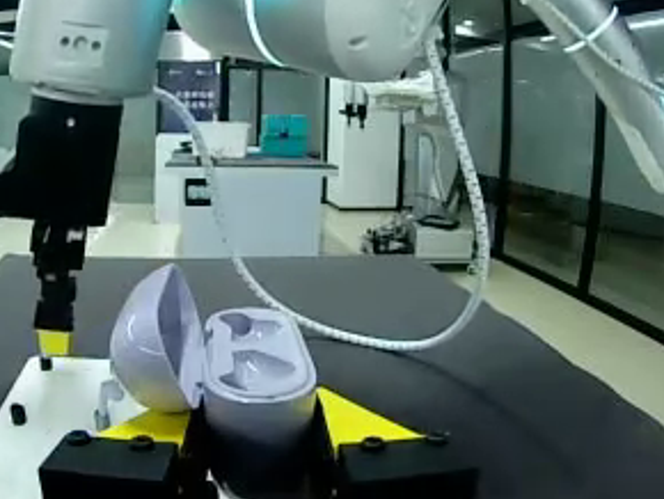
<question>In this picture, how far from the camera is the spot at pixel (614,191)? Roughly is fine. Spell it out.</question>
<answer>two hundred fifty-four centimetres</answer>
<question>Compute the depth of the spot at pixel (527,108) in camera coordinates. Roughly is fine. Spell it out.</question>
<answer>three hundred twenty-five centimetres</answer>
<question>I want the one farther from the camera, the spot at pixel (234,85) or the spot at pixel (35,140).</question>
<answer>the spot at pixel (234,85)</answer>
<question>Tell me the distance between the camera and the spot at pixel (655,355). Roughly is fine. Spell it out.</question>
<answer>one hundred eighty-seven centimetres</answer>
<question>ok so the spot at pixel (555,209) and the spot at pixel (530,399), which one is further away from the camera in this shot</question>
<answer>the spot at pixel (555,209)</answer>
